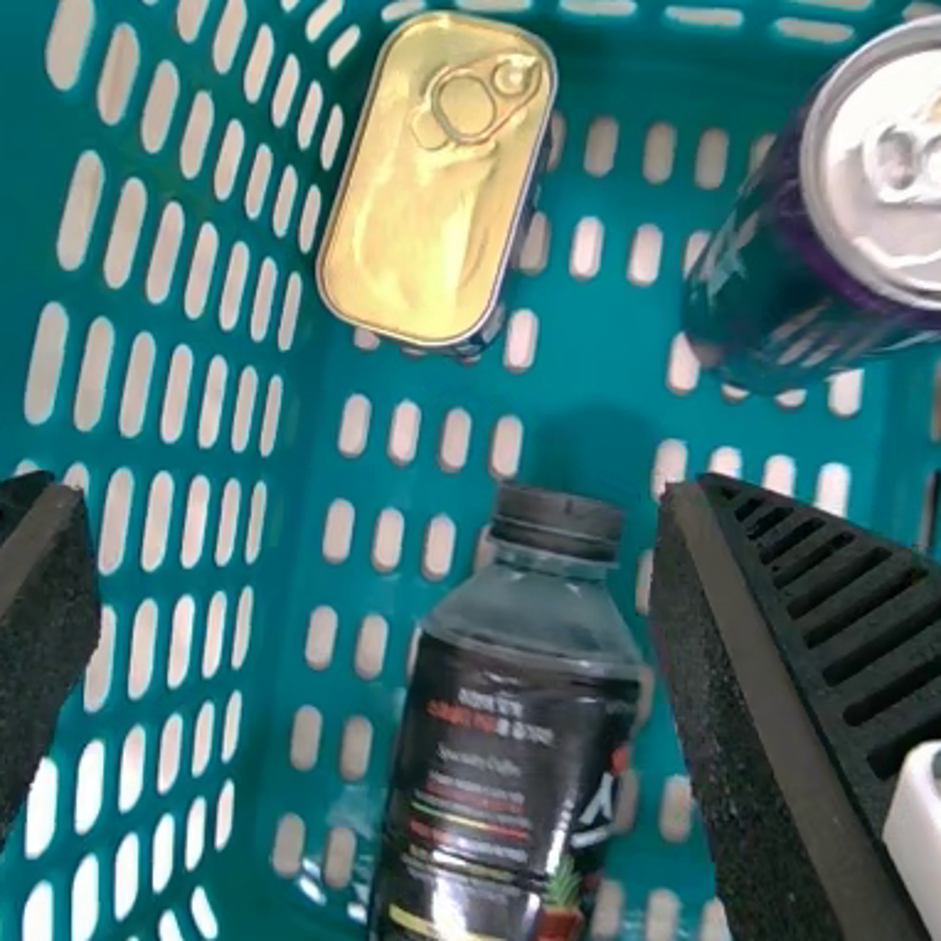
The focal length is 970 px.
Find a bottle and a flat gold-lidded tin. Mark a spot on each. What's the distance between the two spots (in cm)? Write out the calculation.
Bottle: pixel (501, 801), depth ≈ 25.5 cm
Flat gold-lidded tin: pixel (439, 181), depth ≈ 29.2 cm
Difference in the image plane ≈ 17.5 cm
Depth difference = 29.2 − 25.5 = 3.7 cm
Straight-line distance = √(difference in the image plane² + depth difference²) = √(17.5² + 3.7²) = 17.9 cm
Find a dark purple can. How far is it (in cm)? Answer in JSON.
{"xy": [932, 181], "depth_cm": 17.2}
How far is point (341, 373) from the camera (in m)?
0.34
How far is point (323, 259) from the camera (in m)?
0.29
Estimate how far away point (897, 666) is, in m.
0.08
